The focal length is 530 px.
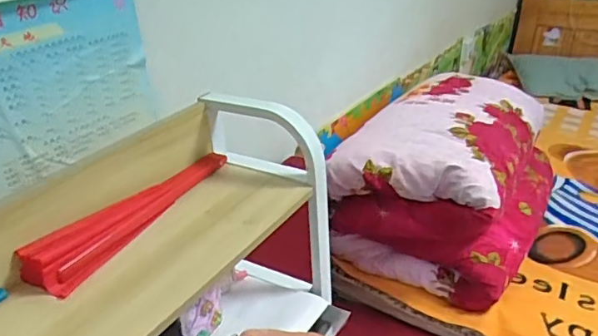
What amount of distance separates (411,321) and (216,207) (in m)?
0.835

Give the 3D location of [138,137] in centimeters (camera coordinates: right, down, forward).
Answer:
(-22.9, -4.3, 76.0)

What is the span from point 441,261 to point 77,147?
94.6cm

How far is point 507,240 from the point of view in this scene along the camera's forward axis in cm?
134.8

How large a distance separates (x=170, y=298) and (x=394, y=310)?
92.9cm

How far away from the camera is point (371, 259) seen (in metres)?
1.457

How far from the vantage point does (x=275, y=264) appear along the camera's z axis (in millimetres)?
924

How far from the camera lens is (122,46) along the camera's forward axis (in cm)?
85.1

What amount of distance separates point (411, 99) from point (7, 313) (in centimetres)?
126.1

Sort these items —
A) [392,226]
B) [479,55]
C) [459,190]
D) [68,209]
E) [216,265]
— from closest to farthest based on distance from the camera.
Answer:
[216,265], [68,209], [459,190], [392,226], [479,55]

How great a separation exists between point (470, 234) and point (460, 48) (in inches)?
55.94

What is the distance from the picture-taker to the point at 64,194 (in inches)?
27.36

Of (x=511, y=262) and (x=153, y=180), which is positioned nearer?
(x=153, y=180)

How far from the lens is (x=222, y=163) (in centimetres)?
83.8

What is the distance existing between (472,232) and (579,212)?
0.642 m

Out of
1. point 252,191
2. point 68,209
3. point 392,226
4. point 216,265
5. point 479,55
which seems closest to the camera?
point 216,265

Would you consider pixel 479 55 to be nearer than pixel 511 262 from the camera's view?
No

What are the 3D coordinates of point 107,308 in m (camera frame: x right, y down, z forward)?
(-0.200, 0.147, 0.555)

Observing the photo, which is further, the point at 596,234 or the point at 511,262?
the point at 596,234

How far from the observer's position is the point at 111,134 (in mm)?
872

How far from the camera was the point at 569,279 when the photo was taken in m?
1.397

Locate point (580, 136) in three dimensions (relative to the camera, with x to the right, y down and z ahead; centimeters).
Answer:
(119.1, -13.2, 227.2)

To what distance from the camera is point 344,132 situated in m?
1.632
